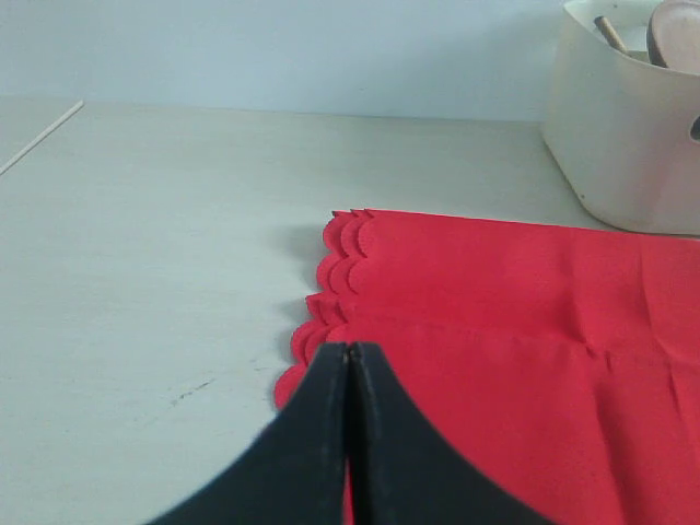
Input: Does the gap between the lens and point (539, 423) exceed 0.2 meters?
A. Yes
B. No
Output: A. Yes
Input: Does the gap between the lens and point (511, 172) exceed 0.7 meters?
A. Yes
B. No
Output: B. No
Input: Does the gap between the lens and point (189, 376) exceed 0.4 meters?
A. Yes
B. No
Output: B. No
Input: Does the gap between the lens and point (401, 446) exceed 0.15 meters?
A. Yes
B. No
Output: B. No
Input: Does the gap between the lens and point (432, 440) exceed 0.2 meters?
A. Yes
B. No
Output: B. No
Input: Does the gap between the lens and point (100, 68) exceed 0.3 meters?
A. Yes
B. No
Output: A. Yes
